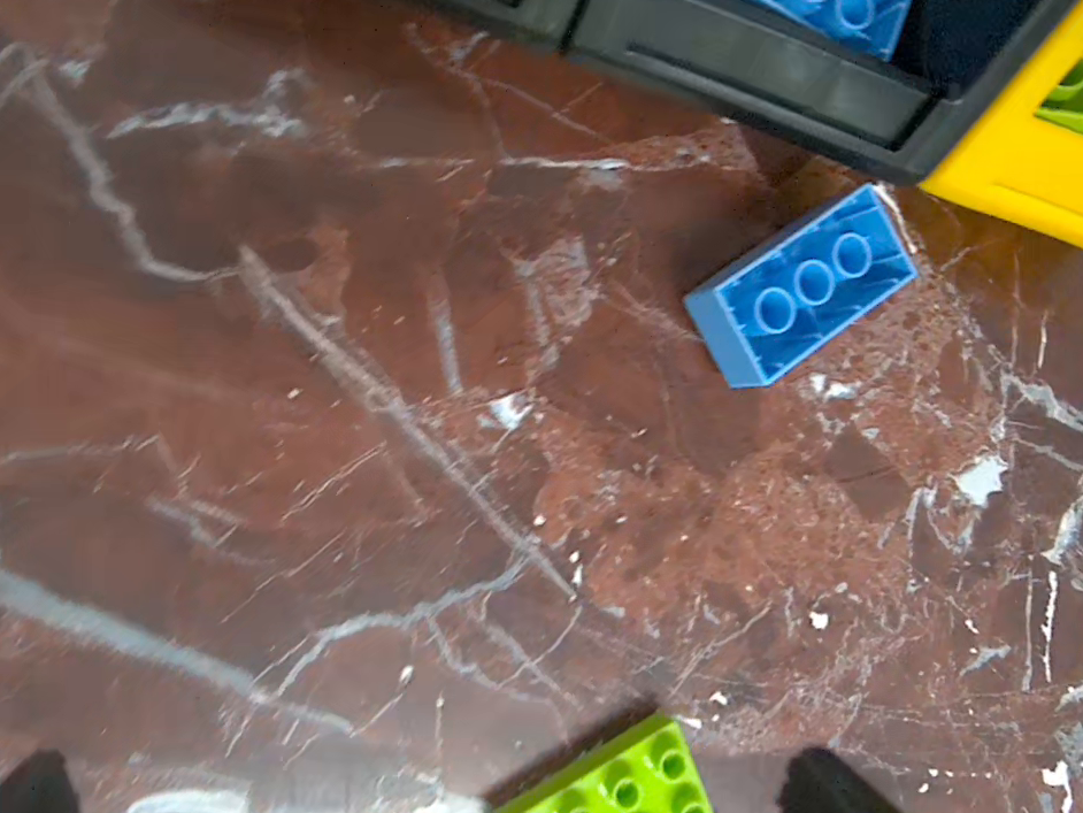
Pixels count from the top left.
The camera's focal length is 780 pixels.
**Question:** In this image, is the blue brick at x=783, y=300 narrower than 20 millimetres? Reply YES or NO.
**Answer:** NO

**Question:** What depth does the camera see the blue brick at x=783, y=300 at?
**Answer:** 236 millimetres

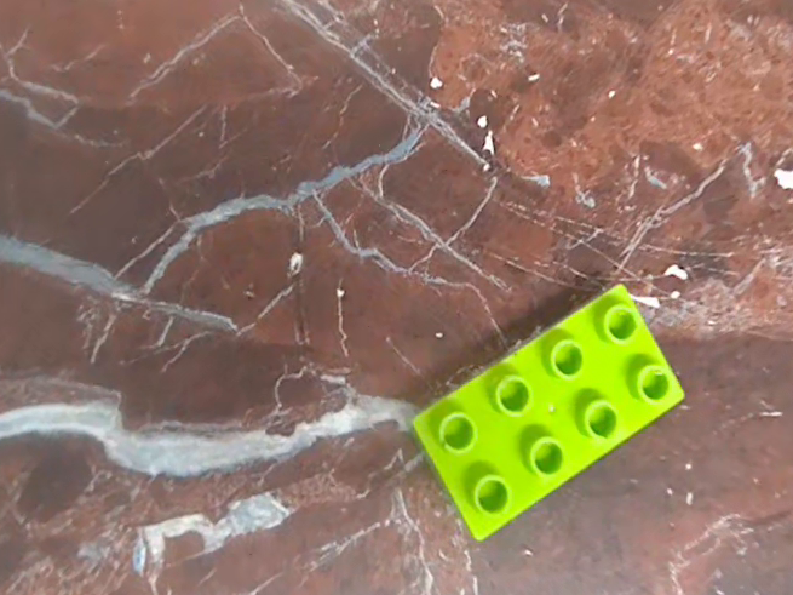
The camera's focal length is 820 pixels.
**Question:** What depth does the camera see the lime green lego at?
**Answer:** 201 millimetres

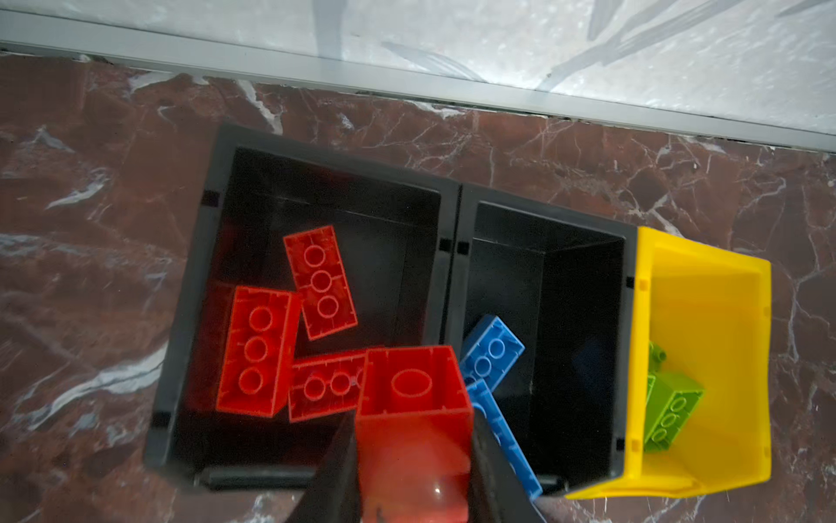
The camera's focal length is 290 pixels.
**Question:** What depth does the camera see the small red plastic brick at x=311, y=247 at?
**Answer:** 190 millimetres

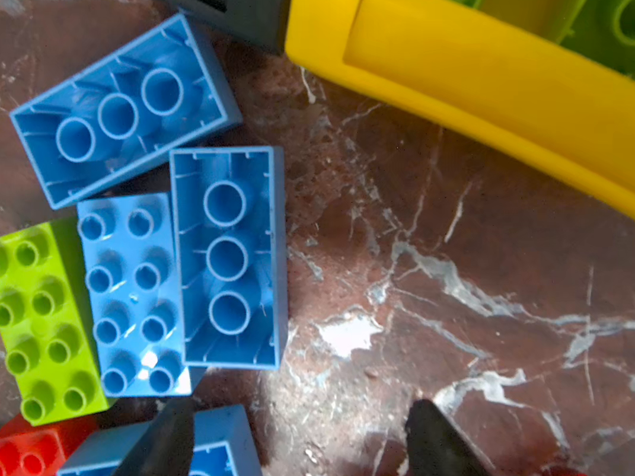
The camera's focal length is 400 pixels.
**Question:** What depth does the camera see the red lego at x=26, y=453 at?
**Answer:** 141 millimetres

